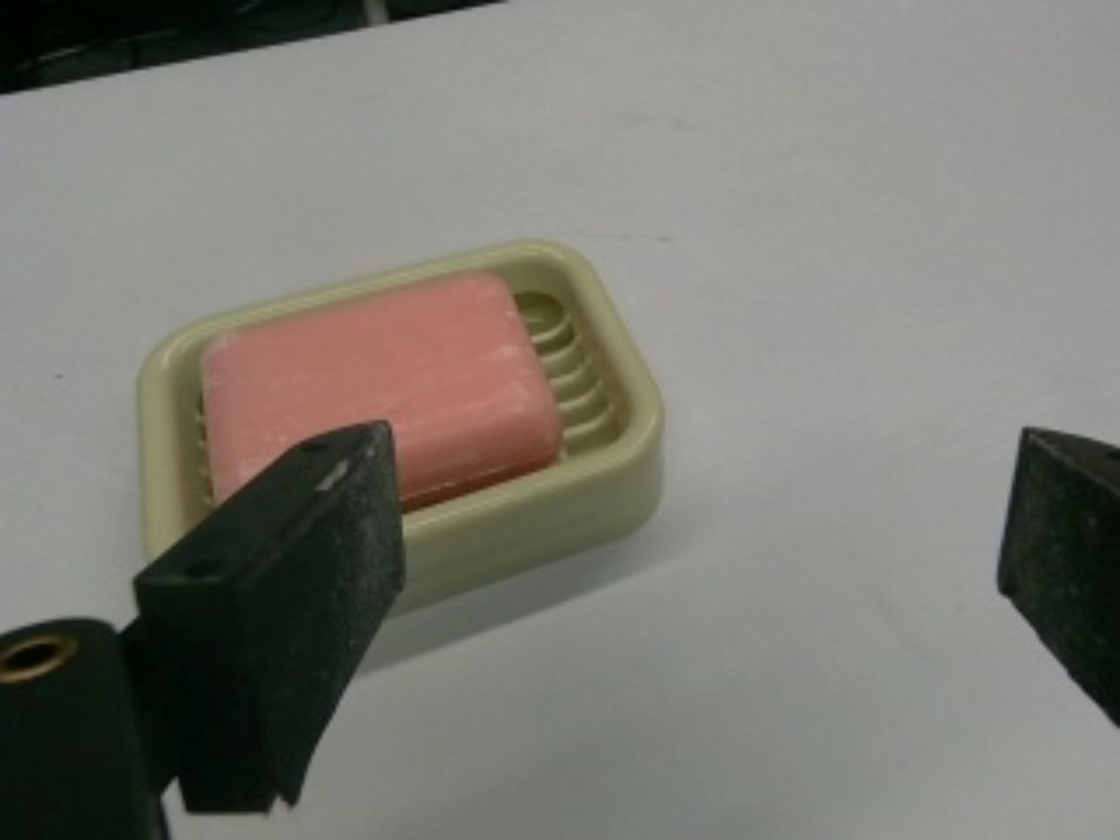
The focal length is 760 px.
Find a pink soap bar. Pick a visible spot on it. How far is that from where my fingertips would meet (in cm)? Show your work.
Where the fingertips would meet: at (695, 463), depth ≈ 11.2 cm
Pink soap bar: at (411, 358), depth ≈ 17.8 cm
Ahead = object depth − fingertip depth = 17.8 − 11.2 = 6.6 cm
Right of the fingertips ≈ -6.0 cm
Down from the fingertips ≈ -2.1 cm
Distance = √(ahead² + right² + down²) = √(6.6² + (-6.0)² + (-2.1)²) = 9.2 cm
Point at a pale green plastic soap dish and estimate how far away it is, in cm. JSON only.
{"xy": [481, 537], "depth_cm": 17.7}
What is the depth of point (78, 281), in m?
0.248
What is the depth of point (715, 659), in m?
0.184
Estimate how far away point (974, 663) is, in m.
0.185
